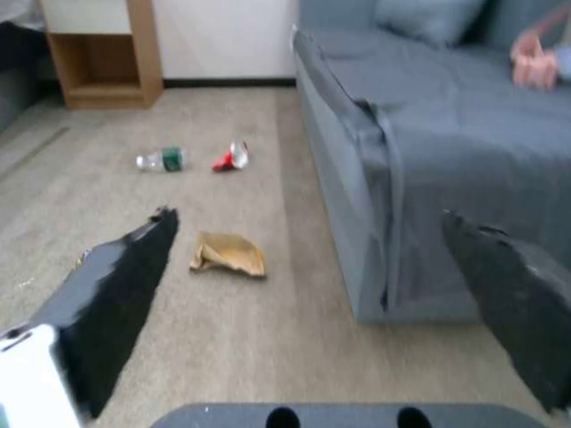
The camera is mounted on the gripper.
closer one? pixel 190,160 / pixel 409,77 Pixel 409,77.
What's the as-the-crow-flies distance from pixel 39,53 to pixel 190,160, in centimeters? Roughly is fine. 98cm.
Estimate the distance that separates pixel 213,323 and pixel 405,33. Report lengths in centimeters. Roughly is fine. 113cm.
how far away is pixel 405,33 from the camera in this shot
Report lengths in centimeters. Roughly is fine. 118cm.
